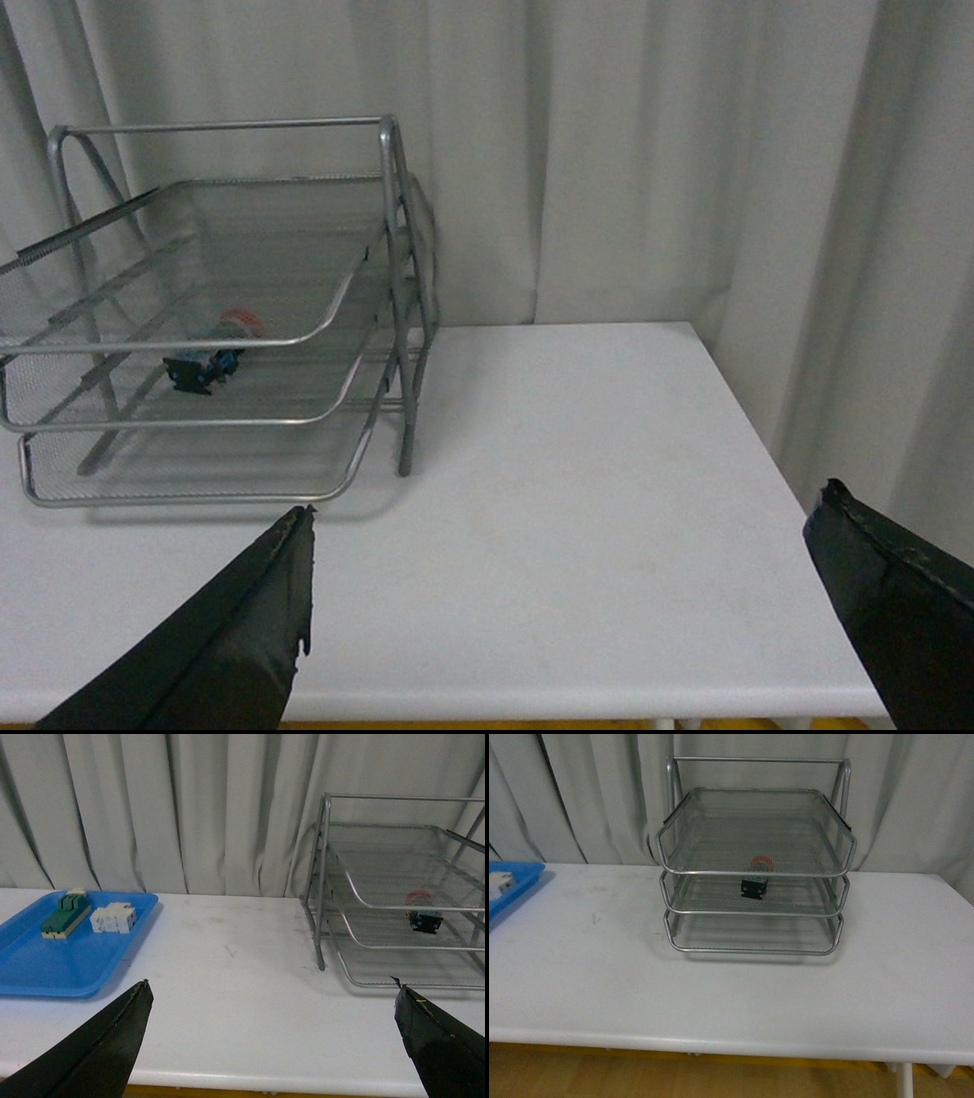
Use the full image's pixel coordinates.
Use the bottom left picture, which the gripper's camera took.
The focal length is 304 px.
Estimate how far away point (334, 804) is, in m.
0.608
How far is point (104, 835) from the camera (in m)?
0.670
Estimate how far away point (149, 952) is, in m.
0.550
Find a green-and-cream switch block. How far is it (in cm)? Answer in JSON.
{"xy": [65, 914], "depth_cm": 61.5}
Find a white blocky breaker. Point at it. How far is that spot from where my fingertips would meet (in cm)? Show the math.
Where the fingertips would meet: at (268, 984), depth ≈ 10.2 cm
White blocky breaker: at (114, 917), depth ≈ 59.6 cm
Ahead = object depth - fingertip depth = 59.6 - 10.2 = 49.4 cm
Right of the fingertips ≈ -26.1 cm
Down from the fingertips ≈ -2.8 cm
Total distance = √(ahead² + right² + down²) = √(49.4² + (-26.1)² + (-2.8)²) = 55.9 cm
